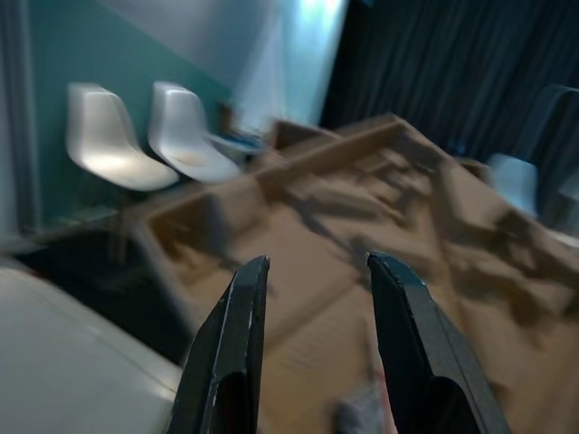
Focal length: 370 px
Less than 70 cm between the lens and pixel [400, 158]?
yes
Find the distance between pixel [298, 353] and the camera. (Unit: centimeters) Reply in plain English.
Measured from the camera, pixel [298, 353] is 22.4 cm away.
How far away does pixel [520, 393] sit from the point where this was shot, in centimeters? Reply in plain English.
Pixel [520, 393] appears at a camera distance of 22.3 cm.
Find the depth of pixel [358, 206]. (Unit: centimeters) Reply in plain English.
Pixel [358, 206] sits 30.7 cm from the camera.
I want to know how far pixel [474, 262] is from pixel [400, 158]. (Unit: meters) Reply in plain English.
Pixel [474, 262] and pixel [400, 158] sit about 0.131 m from each other.
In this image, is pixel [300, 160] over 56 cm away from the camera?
no
